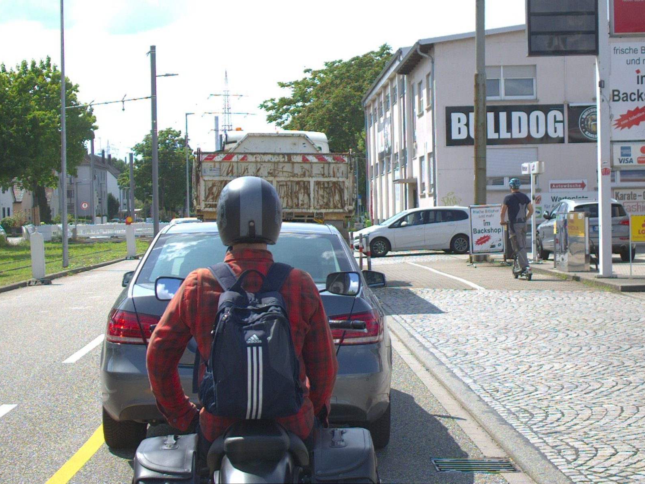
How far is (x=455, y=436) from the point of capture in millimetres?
9668

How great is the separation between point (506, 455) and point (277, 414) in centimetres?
471

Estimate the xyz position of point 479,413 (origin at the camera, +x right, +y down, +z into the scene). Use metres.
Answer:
(1.21, 1.31, 10.66)

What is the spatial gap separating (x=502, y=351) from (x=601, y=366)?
1.78 meters

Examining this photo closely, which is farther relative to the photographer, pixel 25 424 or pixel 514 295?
pixel 514 295

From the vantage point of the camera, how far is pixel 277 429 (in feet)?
15.1

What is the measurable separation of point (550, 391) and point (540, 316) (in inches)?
291

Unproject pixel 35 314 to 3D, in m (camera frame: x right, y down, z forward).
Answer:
(-4.37, 1.09, 20.95)

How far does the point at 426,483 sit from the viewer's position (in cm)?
799

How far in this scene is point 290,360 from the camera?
461 centimetres

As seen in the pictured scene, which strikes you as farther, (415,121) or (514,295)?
(415,121)

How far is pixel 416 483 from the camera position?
26.3ft

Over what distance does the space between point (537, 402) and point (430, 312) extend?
31.9 ft

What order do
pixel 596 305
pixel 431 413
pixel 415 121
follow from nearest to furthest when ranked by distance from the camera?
pixel 431 413, pixel 596 305, pixel 415 121

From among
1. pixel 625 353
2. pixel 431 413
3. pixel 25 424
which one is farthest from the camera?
pixel 625 353

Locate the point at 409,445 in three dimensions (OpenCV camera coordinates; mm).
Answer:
(585, 1352, 9255)

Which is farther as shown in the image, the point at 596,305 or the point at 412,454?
the point at 596,305

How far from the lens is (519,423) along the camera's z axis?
10029mm

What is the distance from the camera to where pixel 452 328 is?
17604 mm

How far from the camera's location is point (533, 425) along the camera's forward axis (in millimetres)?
9835

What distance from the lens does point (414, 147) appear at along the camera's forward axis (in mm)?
63809

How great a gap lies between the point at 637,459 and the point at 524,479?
74cm

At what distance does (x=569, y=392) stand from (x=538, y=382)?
776mm
